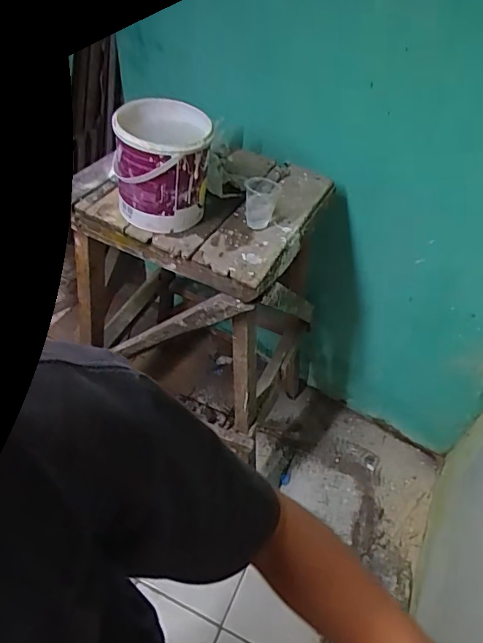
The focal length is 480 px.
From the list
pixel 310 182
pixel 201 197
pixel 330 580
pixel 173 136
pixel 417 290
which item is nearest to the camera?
pixel 330 580

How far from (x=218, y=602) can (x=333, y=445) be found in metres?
0.647

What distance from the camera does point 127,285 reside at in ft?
7.067

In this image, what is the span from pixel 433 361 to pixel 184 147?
100.0 cm

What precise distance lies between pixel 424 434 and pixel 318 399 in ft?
1.288

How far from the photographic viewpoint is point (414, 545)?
1.539 metres

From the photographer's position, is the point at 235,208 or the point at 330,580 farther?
the point at 235,208

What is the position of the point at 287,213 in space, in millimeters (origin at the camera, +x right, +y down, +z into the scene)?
(102, -242, 1080)

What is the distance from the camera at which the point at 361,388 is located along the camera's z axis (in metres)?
1.722

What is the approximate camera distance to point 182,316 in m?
1.045

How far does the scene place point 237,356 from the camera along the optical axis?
1.094 m

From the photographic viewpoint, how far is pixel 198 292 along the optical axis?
1655 millimetres

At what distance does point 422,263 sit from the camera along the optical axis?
4.333 feet

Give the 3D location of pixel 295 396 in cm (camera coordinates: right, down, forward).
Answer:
(20.6, 29.1, 186.3)

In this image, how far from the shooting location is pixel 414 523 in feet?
5.182

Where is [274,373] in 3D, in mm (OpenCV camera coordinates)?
(95, 150, 1389)

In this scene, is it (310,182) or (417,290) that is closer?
(310,182)

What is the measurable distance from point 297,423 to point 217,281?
39.03 inches

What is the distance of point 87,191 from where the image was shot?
1.040 meters

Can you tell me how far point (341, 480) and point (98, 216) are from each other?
1196 mm

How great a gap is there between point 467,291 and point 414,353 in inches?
10.82

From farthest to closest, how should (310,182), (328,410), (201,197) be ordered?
(328,410), (310,182), (201,197)

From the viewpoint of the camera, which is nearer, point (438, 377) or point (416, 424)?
point (438, 377)
